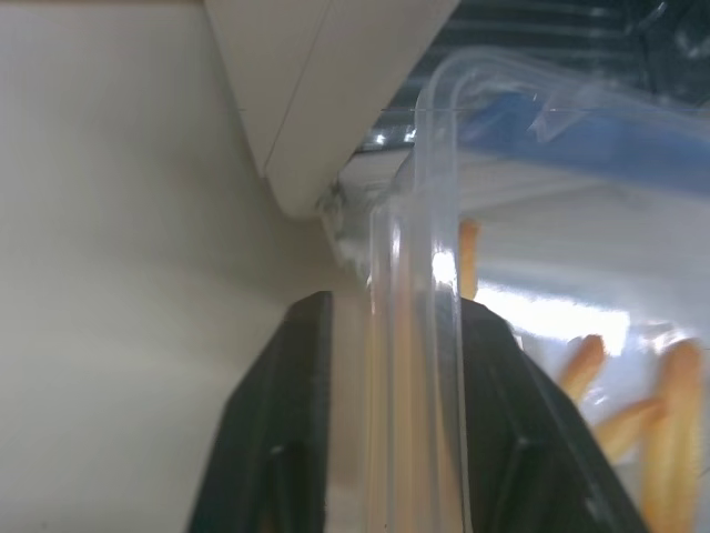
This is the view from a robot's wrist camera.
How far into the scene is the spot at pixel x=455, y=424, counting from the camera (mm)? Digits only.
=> 81
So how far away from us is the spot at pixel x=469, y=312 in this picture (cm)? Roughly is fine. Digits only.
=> 9
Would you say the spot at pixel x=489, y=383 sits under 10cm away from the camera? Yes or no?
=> Yes.
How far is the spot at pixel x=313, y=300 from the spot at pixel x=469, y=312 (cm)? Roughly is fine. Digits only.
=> 3
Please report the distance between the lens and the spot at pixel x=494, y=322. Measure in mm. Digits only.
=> 82
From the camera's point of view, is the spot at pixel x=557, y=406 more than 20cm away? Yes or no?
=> No.
